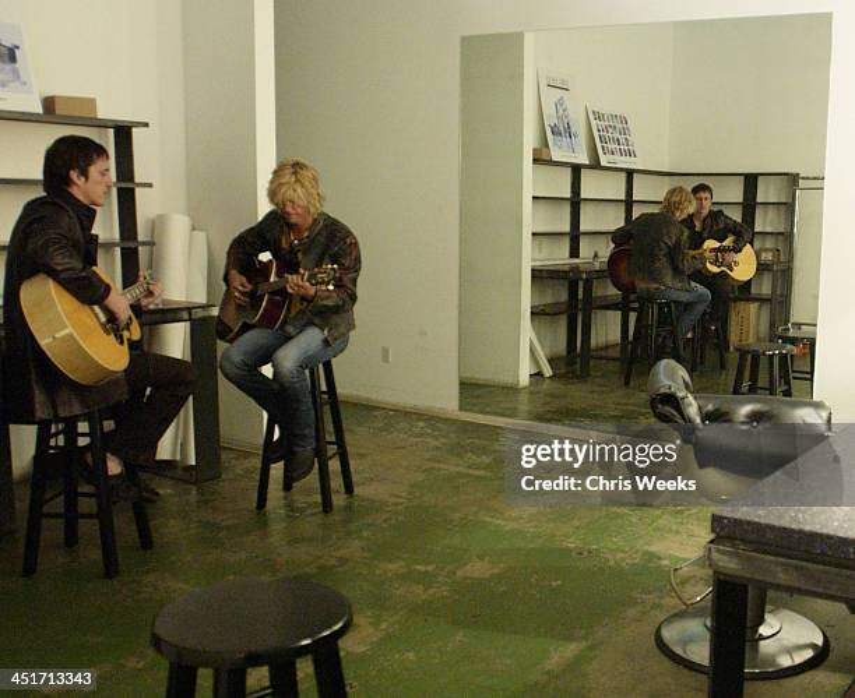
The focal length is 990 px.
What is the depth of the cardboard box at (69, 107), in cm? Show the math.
Opposite edges: (41, 105), (97, 107)
Actual size ≈ 27.2 cm
Size in pixels = √((97 − 41)² + (107 − 105)²) = 56 px
Distance = focal length × actual size / size in pixels = 990 × 27.2 / 56 = 480.9 cm
